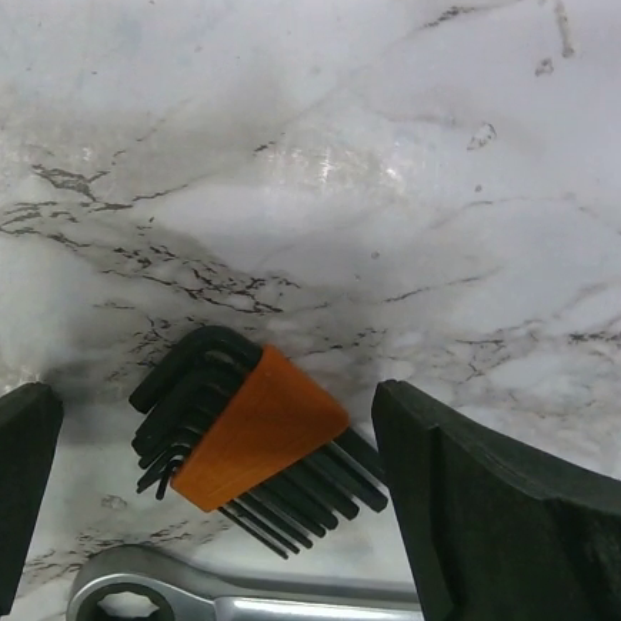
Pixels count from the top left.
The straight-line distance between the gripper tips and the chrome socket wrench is 7 cm.
